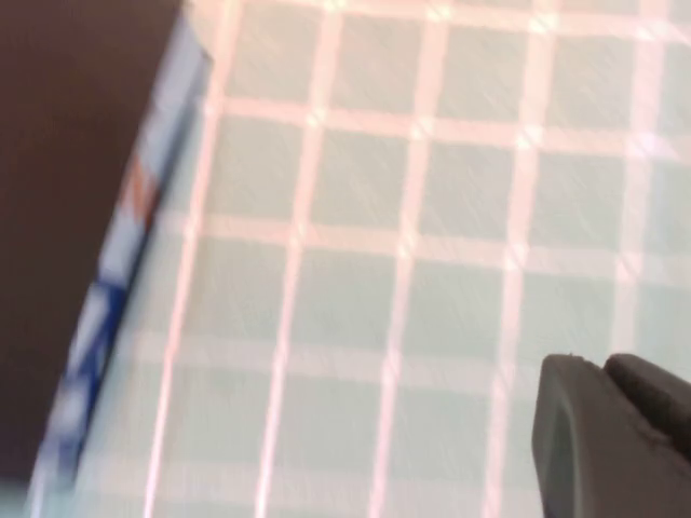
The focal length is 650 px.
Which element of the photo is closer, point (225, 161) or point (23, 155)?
point (23, 155)

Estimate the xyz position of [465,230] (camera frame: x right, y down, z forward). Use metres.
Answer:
(0.044, -0.013, 0.228)

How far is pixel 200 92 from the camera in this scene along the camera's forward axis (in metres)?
0.234

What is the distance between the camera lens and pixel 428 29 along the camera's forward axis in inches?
9.20

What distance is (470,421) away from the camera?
225 millimetres

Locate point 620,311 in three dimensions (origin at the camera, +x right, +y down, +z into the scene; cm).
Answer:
(9.5, 1.5, 22.5)

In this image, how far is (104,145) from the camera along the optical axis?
211 millimetres

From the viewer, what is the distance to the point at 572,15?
0.232 metres

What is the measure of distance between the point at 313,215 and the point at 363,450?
84mm

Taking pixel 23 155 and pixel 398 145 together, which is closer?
pixel 23 155

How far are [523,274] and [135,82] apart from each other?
0.145m

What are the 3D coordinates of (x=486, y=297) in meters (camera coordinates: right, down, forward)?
(0.050, 0.010, 0.226)

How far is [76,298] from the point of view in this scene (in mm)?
206

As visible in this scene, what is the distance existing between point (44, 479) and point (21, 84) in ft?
0.430

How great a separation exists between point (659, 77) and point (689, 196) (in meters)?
0.043

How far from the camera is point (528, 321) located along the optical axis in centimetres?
22.5

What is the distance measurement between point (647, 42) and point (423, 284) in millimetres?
116

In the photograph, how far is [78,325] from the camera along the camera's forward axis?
0.206m

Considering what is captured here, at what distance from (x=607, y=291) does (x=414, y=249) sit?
0.221 feet

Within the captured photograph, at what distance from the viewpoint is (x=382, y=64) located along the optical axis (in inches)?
9.18
